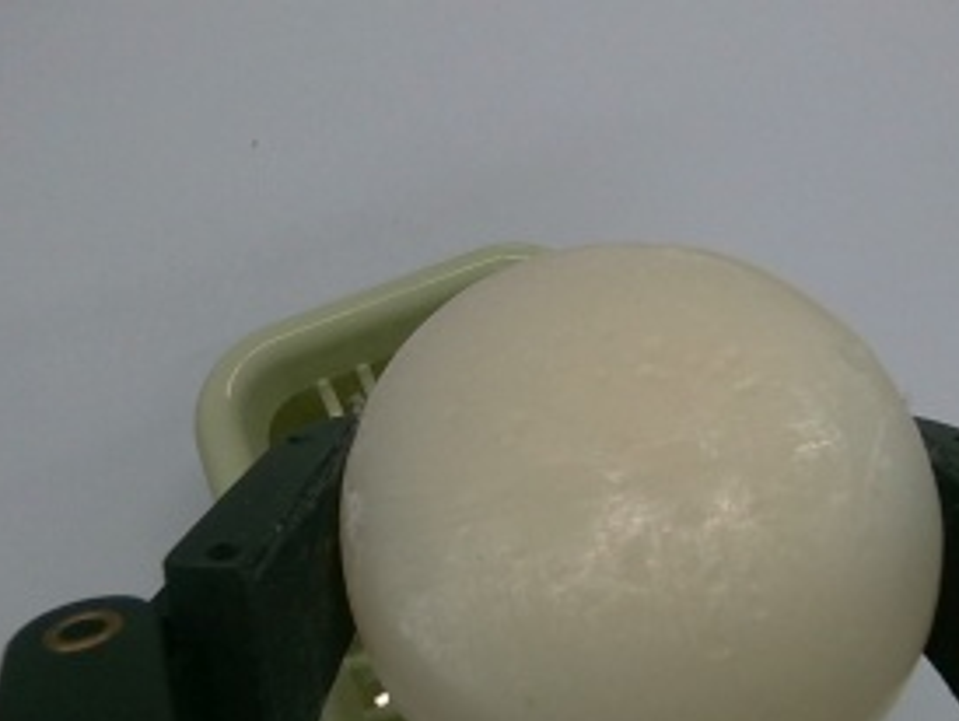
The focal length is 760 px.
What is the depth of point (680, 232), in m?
0.207
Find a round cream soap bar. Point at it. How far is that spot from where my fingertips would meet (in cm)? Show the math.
Where the fingertips would meet: pixel (607, 470), depth ≈ 11.4 cm
Round cream soap bar: pixel (642, 502), depth ≈ 6.8 cm
Forward = object depth - fingertip depth = 6.8 - 11.4 = -4.6 cm
Right of the fingertips ≈ -0.1 cm
Down from the fingertips ≈ 0.0 cm
Total distance = √(forward² + right² + down²) = √((-4.6)² + (-0.1)² + 0.0²) = 4.6 cm
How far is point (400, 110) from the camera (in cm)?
22.3
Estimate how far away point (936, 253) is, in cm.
20.8
